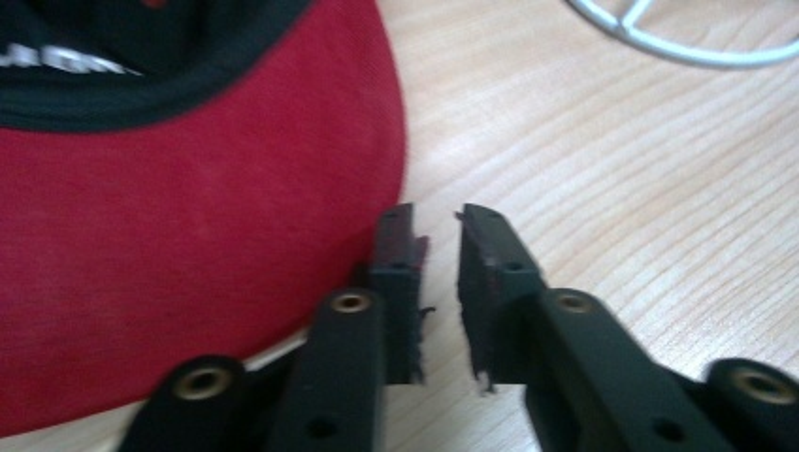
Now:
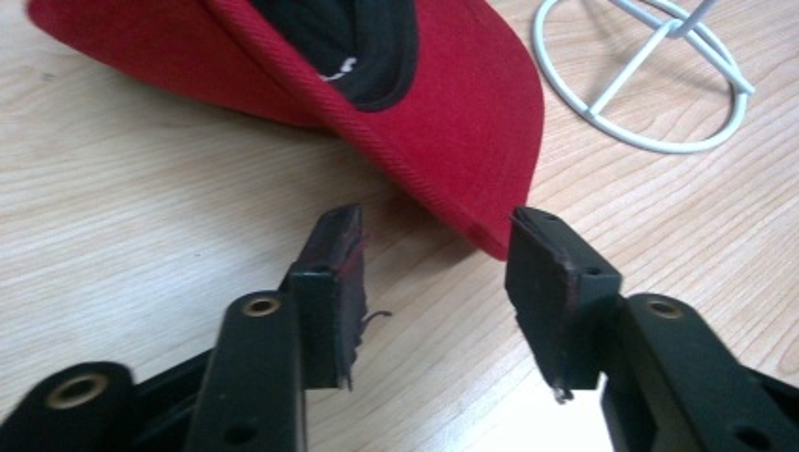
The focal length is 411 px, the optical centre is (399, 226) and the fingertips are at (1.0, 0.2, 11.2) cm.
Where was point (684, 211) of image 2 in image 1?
[760, 134]
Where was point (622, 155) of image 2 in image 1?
[669, 74]
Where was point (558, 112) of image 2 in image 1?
[582, 33]
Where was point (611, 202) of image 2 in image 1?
[658, 127]
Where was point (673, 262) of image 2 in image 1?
[752, 195]
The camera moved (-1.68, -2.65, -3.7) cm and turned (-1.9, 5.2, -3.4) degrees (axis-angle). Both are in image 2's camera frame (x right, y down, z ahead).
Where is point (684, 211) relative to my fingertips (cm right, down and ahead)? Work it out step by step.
Same point in image 1: (760, 134)
Lens distortion: small
Corrected for the turn = (760, 134) rotated by (1.9, -5.2, 3.4) degrees = (706, 146)
Disparity in y = 146 - 211 = -65 px
Pixels from centre = 146 - 226 = -80 px
Depth = (focal length * move down - pixels from centre * move ahead) / disparity = (411 * (-2.65) - (-80) * (-3.7)) / (-65) = (-1089.15 - 296) / (-65) = -1385.15 / (-65) = 21.3 cm
Right of the camera ~ 14.9 cm
Down from the camera ~ -0.8 cm
From the fingertips = (right, down, depth) - fingertips = (14.9, -0.8, 21.3) - (1.0, 0.2, 11.2) = (13.9, -1.0, 10.1) cm
Between the fingers? no
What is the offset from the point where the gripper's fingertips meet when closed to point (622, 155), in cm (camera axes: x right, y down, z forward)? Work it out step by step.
Same point in image 1: (669, 74)
Lens distortion: small
Corrected for the turn = (669, 74) rotated by (1.9, -5.2, 3.4) degrees = (630, 82)
Disparity in y = 82 - 155 = -73 px
Pixels from centre = 82 - 226 = -144 px
Depth = (focal length * move down - pixels from centre * move ahead) / disparity = (411 * (-2.65) - (-144) * (-3.7)) / (-73) = (-1089.15 - 532.8) / (-73) = -1621.95 / (-73) = 22.2 cm
Right of the camera ~ 12.2 cm
Down from the camera ~ -3.9 cm
From the fingertips = (right, down, depth) - fingertips = (12.2, -3.9, 22.2) - (1.0, 0.2, 11.2) = (11.2, -4.1, 11.0) cm
Between the fingers? no
